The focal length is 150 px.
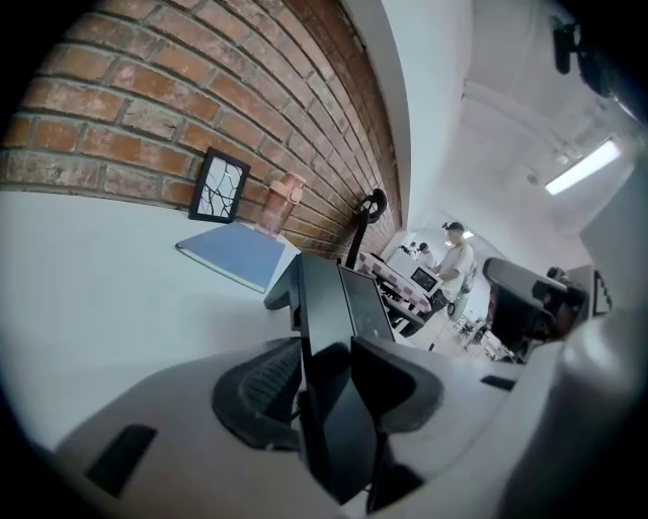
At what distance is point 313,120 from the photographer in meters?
0.348

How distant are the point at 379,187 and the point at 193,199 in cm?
100.5

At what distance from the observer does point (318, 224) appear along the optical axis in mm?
692

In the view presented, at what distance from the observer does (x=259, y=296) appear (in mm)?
196

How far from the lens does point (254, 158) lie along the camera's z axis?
0.314 meters

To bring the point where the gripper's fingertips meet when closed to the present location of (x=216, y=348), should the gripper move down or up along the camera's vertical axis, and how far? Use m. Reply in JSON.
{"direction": "down", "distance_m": 0.025}

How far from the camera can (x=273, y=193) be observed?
0.343m

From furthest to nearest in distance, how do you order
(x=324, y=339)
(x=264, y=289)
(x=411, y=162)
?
(x=411, y=162)
(x=264, y=289)
(x=324, y=339)

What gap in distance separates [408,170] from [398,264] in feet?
3.440

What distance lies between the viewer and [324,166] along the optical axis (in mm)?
501

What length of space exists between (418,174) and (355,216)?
66.2cm

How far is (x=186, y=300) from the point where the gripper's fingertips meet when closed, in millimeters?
153

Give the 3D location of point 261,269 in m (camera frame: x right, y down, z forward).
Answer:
(-0.106, 0.015, 0.243)

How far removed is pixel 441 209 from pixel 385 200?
7.479 feet

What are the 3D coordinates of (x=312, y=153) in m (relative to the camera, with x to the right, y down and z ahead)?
(-0.040, -0.340, 0.426)

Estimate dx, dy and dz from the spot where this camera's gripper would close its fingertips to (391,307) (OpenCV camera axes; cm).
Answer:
(27.3, 14.8, 48.8)

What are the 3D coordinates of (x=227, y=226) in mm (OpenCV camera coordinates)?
(-219, -75, 304)

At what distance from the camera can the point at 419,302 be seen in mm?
1154

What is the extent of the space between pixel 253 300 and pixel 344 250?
0.990m

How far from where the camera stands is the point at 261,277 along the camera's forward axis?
0.736 feet

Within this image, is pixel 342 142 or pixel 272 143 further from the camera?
pixel 342 142

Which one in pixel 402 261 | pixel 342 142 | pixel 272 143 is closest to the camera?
pixel 272 143

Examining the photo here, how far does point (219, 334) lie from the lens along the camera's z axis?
12.0 centimetres

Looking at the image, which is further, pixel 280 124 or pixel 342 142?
pixel 342 142

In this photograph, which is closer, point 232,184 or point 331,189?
point 232,184

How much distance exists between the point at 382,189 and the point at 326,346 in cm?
112.1

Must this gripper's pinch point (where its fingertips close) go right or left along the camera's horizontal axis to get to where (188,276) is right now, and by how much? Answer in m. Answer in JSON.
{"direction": "left", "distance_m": 0.173}
